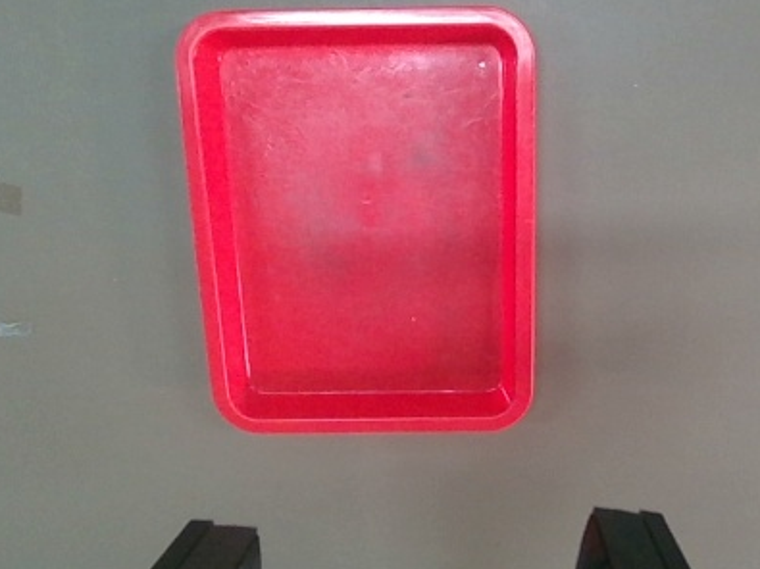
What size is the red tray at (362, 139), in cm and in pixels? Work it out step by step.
Physical size ≈ 33.0 cm
Edge pixels: (355, 9), (361, 430)
Apparent size = √((361 − 355)² + (430 − 9)²) = 421 px
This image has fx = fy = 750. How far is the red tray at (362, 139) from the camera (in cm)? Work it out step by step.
Depth = focal length × physical size / apparent size = 750 × 33.0 / 421 = 58.8 cm
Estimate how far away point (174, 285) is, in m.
0.618
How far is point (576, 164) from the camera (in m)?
0.588
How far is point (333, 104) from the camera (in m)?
0.577
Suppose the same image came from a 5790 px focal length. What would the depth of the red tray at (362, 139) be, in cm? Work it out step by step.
Depth = focal length × physical size / apparent size = 5790 × 33.0 / 421 = 453.8 cm
